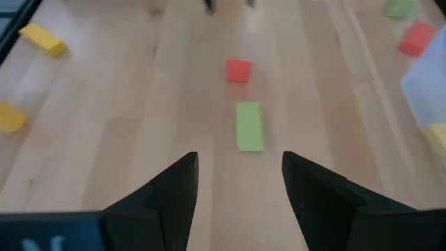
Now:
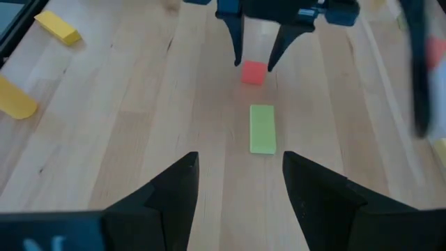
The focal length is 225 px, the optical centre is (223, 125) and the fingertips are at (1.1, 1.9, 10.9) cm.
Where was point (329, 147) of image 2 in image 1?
[317, 142]
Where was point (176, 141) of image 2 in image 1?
[163, 146]
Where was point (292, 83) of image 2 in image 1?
[278, 78]
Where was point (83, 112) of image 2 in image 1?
[72, 122]
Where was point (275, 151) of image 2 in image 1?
[263, 149]
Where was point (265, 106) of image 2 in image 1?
[251, 103]
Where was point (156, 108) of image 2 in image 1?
[143, 114]
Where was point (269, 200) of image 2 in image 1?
[260, 198]
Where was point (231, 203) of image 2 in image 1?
[221, 204]
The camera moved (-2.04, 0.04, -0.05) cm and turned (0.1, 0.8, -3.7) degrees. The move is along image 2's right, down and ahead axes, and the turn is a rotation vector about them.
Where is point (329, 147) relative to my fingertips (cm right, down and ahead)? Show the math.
Match in image 1: (317, 142)
Lens distortion: small
Without the rotation = (317, 142) rotated by (-0.1, -0.8, 3.7) degrees = (312, 148)
Disparity in x = 312 - 329 = -17 px
Pixels from centre = 312 - 223 = 89 px
Depth = (focal length * move right - pixels from centre * move ahead) / disparity = (225 * (-2.04) - 89 * (-0.05)) / (-17) = (-459 - (-4.45)) / (-17) = -454.55 / (-17) = 26.7 cm
Right of the camera = (x - centre x) * depth / focal length = (329 - 223) * 26.7 / 225 = 12.6 cm
Down from the camera = (y - centre y) * depth / focal length = (147 - 125) * 26.7 / 225 = 2.6 cm
From the fingertips = (right, down, depth) - fingertips = (12.6, 2.6, 26.7) - (1.1, 1.9, 10.9) = (11.5, 0.7, 15.8) cm
Would the fingertips close on that exact spot? no
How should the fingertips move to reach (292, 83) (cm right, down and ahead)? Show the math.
Match in image 1: (278, 78)
Lens distortion: small
Without the rotation = (278, 78) rotated by (-0.1, -0.8, 3.7) degrees = (278, 82)
Disparity in x = 278 - 292 = -14 px
Pixels from centre = 278 - 223 = 55 px
Depth = (focal length * move right - pixels from centre * move ahead) / disparity = (225 * (-2.04) - 55 * (-0.05)) / (-14) = (-459 - (-2.75)) / (-14) = -456.25 / (-14) = 32.6 cm
Right of the camera = (x - centre x) * depth / focal length = (292 - 223) * 32.6 / 225 = 10.0 cm
Down from the camera = (y - centre y) * depth / focal length = (83 - 125) * 32.6 / 225 = -6.1 cm
From the fingertips = (right, down, depth) - fingertips = (10.0, -6.1, 32.6) - (1.1, 1.9, 10.9) = (8.9, -8.0, 21.7) cm
Would the fingertips close on that exact spot? no
